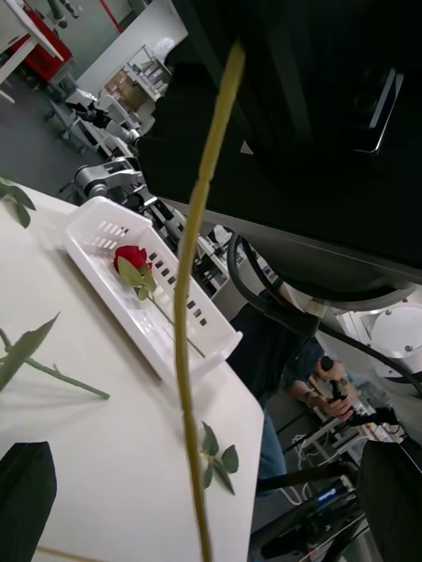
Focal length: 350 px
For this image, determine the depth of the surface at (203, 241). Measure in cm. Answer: It's about 293 cm away.
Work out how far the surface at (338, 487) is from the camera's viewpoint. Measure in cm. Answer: Around 103 cm.
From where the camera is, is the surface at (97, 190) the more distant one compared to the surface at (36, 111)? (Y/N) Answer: N
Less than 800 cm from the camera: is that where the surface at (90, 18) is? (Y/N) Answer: Y
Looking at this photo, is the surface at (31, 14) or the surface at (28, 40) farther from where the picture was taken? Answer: The surface at (31, 14), I'd say.
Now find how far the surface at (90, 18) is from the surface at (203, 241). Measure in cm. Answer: The distance is about 548 cm.
